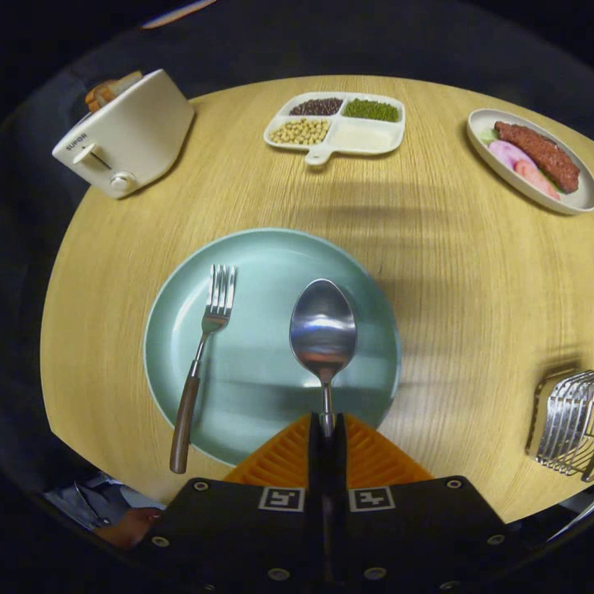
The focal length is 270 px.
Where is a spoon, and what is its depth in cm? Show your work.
Location: (323, 332)
Edges: (297, 358), (351, 358)
Size in pixels = 351 − 297 = 54 px
True size ≈ 3.1 cm
Distance from the camera = focal length × true size / size in pixels = 270 × 3.1 / 54 = 15.5 cm
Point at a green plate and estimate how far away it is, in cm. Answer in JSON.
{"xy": [261, 390], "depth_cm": 20.4}
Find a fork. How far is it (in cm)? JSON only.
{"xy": [224, 273], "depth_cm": 21.8}
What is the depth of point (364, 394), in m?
0.190
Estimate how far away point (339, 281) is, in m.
0.210
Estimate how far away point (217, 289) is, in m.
0.216
